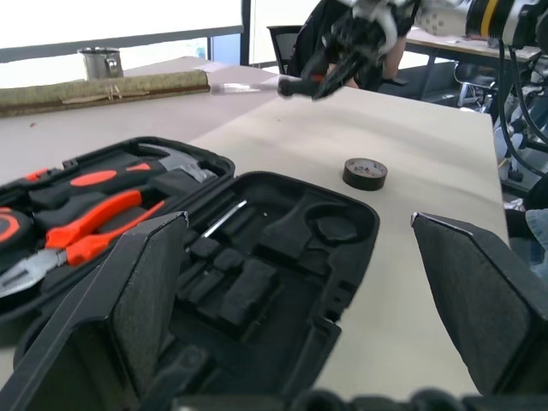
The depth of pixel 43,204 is 270mm.
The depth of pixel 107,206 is 272mm.
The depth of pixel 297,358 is 183mm.
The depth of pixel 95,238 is 238mm.
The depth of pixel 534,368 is 61mm.
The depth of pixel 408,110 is 660mm.
